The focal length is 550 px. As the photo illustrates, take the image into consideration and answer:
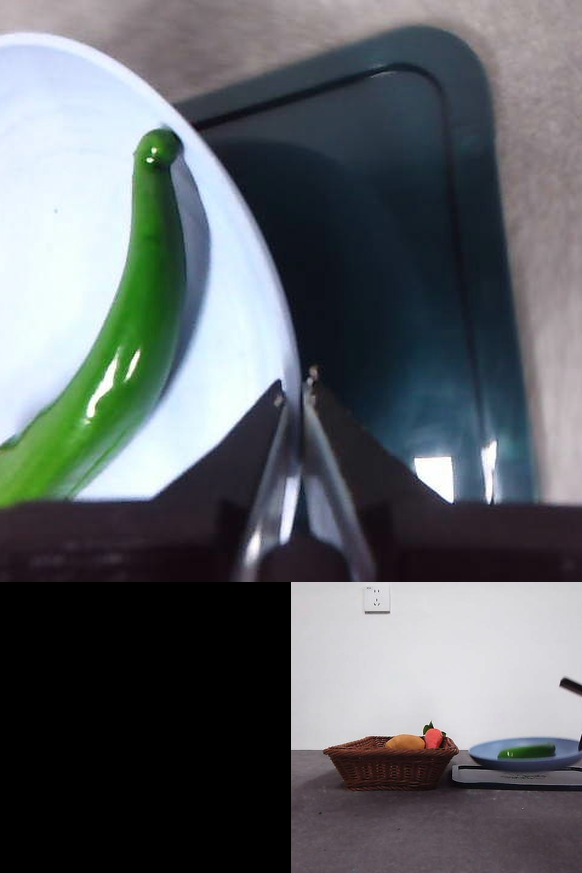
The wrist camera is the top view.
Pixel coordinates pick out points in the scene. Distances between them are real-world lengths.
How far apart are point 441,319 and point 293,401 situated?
0.068 m

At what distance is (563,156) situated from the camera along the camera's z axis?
156mm

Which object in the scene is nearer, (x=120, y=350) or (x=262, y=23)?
(x=120, y=350)

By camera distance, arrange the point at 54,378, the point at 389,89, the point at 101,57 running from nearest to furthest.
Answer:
the point at 101,57, the point at 389,89, the point at 54,378

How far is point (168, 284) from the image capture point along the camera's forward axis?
15.1 centimetres

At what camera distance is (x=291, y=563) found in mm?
65

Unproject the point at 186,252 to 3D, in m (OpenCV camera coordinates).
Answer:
(-0.030, -0.011, 0.158)

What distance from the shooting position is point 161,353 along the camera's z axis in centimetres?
15.6

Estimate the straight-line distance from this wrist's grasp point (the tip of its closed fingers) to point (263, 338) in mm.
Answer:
19

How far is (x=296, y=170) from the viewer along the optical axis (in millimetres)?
188

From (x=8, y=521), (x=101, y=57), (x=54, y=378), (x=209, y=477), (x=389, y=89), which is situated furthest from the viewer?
(x=54, y=378)

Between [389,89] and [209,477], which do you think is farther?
[389,89]

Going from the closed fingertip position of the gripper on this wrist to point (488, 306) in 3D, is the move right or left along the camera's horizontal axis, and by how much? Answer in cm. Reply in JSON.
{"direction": "right", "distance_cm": 5.7}

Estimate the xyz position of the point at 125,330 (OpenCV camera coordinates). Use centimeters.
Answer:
(-4.6, 1.1, 15.2)

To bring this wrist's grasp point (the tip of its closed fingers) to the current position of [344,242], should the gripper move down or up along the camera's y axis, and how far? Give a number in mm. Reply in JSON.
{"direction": "up", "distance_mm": 42}

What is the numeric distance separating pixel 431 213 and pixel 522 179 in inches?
1.09

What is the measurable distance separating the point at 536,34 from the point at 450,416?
0.378 feet

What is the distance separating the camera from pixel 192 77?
8.31 inches

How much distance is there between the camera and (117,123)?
0.154 m

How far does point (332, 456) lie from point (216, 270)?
74 millimetres

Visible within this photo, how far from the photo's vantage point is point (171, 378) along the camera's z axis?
0.170 metres

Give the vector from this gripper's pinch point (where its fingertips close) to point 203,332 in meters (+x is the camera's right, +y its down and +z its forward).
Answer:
(-0.027, -0.013, 0.026)

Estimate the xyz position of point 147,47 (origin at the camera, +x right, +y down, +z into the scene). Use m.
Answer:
(-0.058, -0.098, 0.221)

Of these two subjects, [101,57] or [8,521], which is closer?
[8,521]

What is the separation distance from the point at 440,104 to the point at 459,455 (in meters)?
0.107

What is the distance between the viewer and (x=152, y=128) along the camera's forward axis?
0.146 meters
